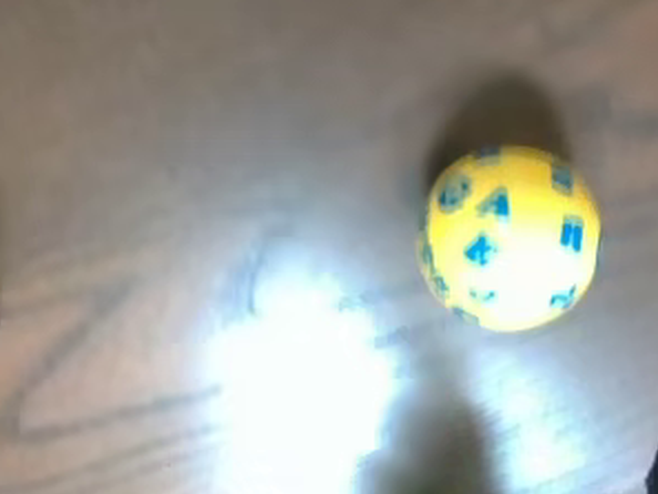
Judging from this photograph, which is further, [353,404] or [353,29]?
[353,404]

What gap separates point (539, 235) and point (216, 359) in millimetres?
165

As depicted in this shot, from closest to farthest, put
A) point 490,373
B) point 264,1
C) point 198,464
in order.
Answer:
point 264,1 < point 490,373 < point 198,464

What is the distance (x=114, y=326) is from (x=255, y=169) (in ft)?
0.338

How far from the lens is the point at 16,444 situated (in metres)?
0.360

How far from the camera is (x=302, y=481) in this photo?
0.354m

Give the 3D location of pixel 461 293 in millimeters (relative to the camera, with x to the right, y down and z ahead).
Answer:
(46, 16, 256)

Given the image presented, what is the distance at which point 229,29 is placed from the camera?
0.288 m

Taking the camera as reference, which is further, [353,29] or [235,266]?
[235,266]

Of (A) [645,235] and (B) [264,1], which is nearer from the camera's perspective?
(B) [264,1]

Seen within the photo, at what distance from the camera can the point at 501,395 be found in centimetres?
33.2

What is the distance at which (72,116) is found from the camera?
0.997 feet

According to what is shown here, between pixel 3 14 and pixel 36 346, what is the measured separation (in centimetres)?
15.4

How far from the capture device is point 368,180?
0.305m

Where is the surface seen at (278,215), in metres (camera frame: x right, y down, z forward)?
(-0.022, -0.014, 0.312)

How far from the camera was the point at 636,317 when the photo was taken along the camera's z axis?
0.316 m

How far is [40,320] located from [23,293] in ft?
0.050

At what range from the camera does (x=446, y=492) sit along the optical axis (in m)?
0.350

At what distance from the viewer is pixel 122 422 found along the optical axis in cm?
35.1

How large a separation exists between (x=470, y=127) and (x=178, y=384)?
0.179m

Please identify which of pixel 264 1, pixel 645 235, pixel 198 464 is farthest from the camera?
pixel 198 464

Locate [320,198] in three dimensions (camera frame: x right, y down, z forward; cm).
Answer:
(-0.4, -2.1, 30.8)
